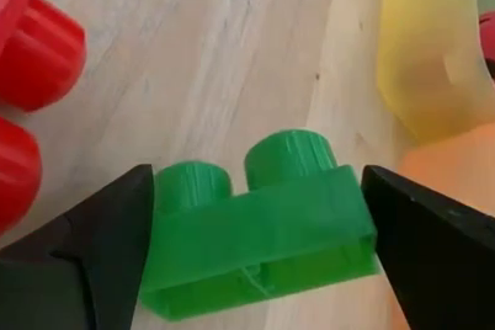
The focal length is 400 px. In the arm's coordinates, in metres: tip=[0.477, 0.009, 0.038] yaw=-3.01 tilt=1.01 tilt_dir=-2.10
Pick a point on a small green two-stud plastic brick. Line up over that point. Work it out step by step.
Small green two-stud plastic brick: pixel (257, 223)
Going straight down, the gripper lands at: (261, 182)
Offset right in the picture ≈ -0.011 m
Offset up in the picture ≈ -0.012 m
Picture right, in the arm's axes = (cos(yaw), sin(yaw)) = (cos(-3.01), sin(-3.01)) = (-0.991, -0.131)
Picture up, in the arm's axes = (-sin(yaw), cos(yaw)) = (0.131, -0.991)
Move = offset right · picture right + offset up · picture up = -0.011 · (-0.991, -0.131) + (-0.012) · (0.131, -0.991) = (0.009, 0.013) m
Target = tip + move = (0.477, 0.009) + (0.009, 0.013) = (0.486, 0.022) m
Length of the move = √(0.009² + 0.013²) = 0.016 m
Lined up to begin with (within 0.02 m)? 0.016 < 0.02, so yes
